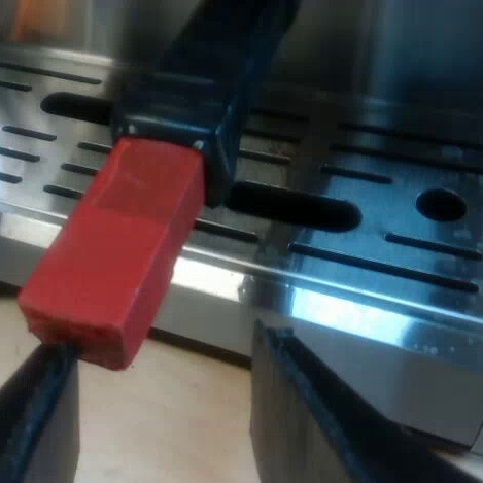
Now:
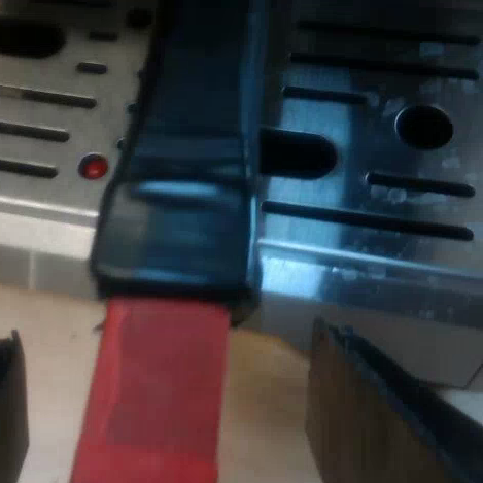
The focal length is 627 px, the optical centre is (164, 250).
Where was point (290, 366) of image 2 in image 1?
hidden
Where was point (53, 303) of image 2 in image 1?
hidden
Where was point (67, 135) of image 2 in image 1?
hidden
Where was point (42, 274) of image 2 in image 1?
hidden
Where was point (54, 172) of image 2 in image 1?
hidden
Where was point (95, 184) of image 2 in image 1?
hidden
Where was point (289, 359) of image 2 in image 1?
hidden
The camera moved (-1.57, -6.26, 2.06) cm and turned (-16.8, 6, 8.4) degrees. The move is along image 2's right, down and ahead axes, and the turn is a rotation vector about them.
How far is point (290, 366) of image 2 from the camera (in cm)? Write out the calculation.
Match in image 1: hidden, so can't triangulate
Depth ≈ 25.0 cm
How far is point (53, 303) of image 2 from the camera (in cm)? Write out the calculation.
Match in image 1: hidden, so can't triangulate
Depth ≈ 26.7 cm
